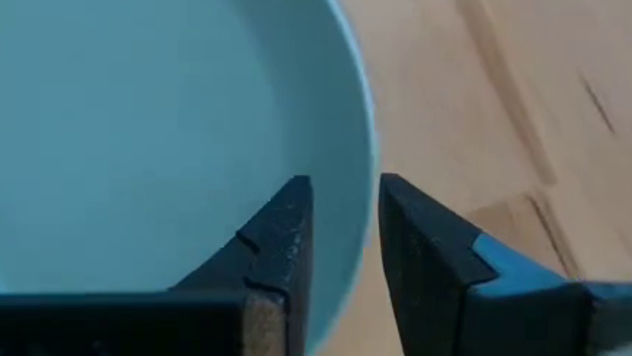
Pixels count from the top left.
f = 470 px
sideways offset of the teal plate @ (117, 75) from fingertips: Left: 76 millimetres.
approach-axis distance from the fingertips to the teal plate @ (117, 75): 64 millimetres.
